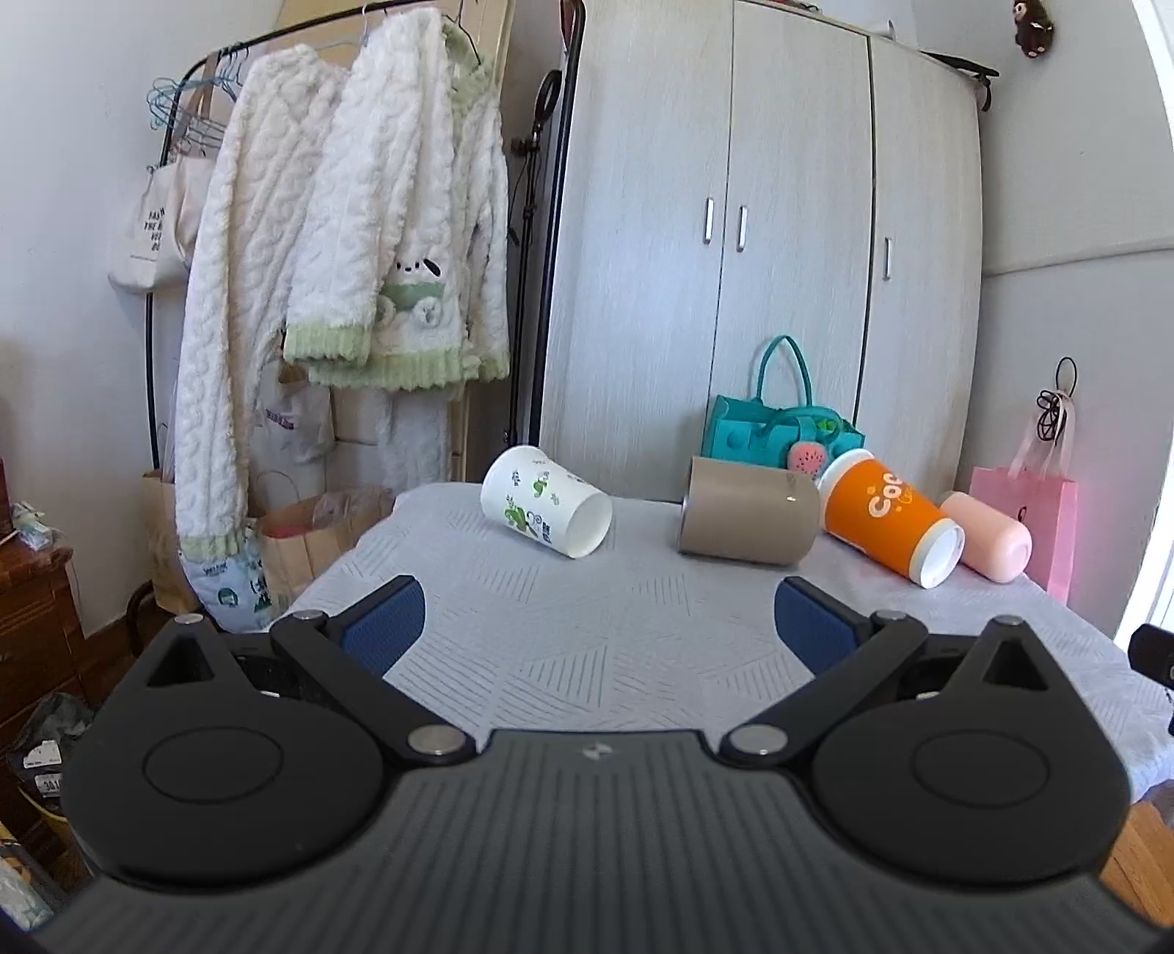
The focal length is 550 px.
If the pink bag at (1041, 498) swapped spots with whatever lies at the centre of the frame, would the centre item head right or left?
Right.
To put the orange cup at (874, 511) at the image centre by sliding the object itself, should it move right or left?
Left.
